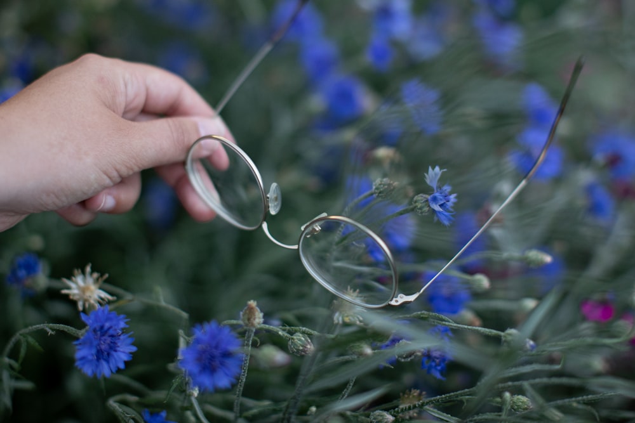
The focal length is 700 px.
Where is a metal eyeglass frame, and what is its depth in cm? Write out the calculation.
Pixel: (275, 207)
Edges: (187, 154), (395, 291)
Span in pixels = √((395 - 187)² + (291 - 154)²) = 249 px
Physical span ≈ 11.8 cm
Depth = focal length · physical span / span in pixels = 700 · 11.8 / 249 = 33.2 cm
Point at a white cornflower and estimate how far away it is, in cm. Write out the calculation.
Pixel: (86, 288)
Edges: (62, 278), (106, 302)
Span in pixels = √((106 - 62)² + (302 - 278)²) = 50 px
Physical span ≈ 2.3 cm
Depth = focal length · physical span / span in pixels = 700 · 2.3 / 50 = 32.2 cm
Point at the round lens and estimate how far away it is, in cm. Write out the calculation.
Pixel: (349, 260)
Edges: (306, 226), (392, 296)
Span in pixels = √((392 - 306)² + (296 - 226)²) = 111 px
Physical span ≈ 5.1 cm
Depth = focal length · physical span / span in pixels = 700 · 5.1 / 111 = 32.2 cm
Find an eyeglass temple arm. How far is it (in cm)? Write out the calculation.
Pixel: (515, 190)
Edges: (397, 304), (582, 59)
Span in pixels = √((582 - 397)² + (304 - 59)²) = 307 px
Physical span ≈ 14.7 cm
Depth = focal length · physical span / span in pixels = 700 · 14.7 / 307 = 33.5 cm
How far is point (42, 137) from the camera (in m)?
0.293
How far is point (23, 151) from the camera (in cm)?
28.8
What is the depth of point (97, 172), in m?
0.310
